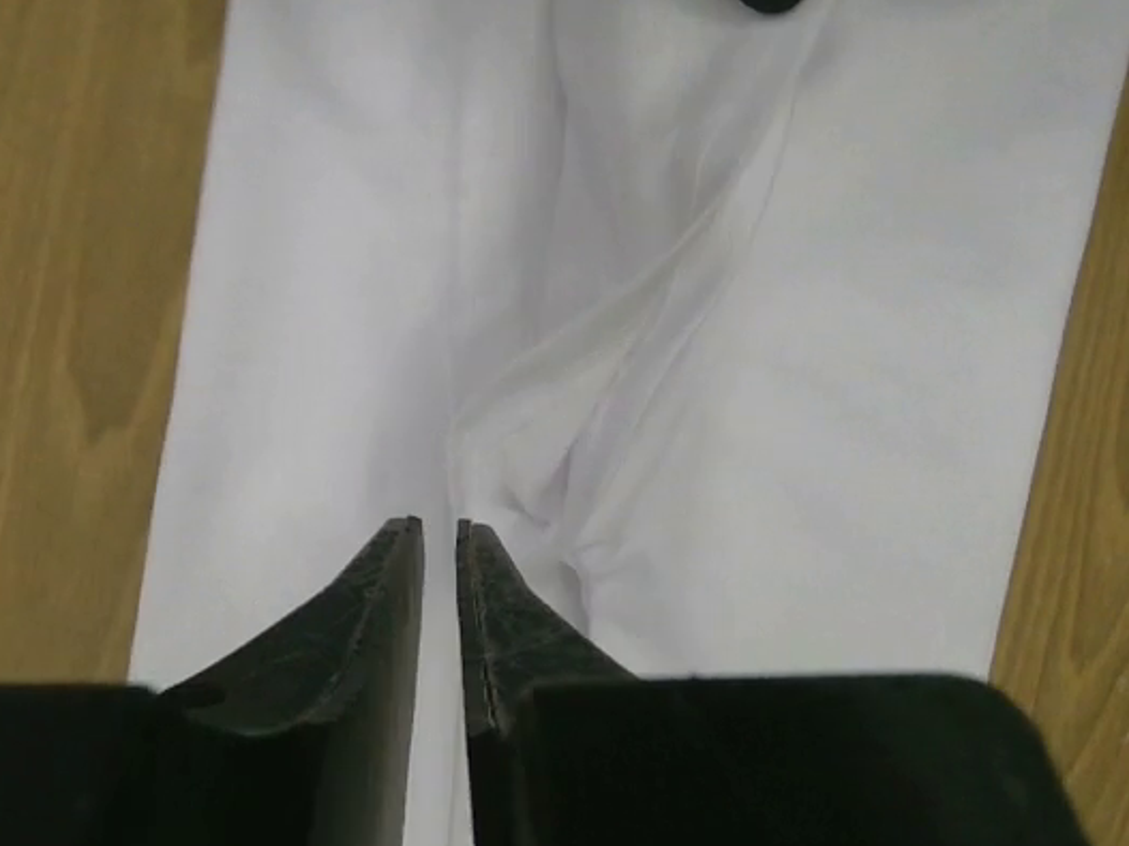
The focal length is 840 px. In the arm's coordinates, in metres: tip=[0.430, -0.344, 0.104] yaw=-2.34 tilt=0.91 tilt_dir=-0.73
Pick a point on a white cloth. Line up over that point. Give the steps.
White cloth: pixel (600, 262)
Going straight down, the gripper lands at: (467, 510)
Offset right in the picture ~ 0.037 m
Offset up in the picture ~ 0.067 m
Picture right, in the arm's axes = (cos(yaw), sin(yaw)) = (cos(-2.34), sin(-2.34)) = (-0.696, -0.718)
Picture up, in the arm's axes = (-sin(yaw), cos(yaw)) = (0.718, -0.696)
Move = offset right * picture right + offset up * picture up = 0.037 * (-0.696, -0.718) + 0.067 * (0.718, -0.696) = (0.022, -0.073) m
Goal = tip + move = (0.430, -0.344) + (0.022, -0.073) = (0.452, -0.417) m
Length of the move = sqrt(0.022**2 + (-0.073)**2) = 0.076 m
Lined up to begin with (within 0.02 m)? 0.076 >= 0.02, so no
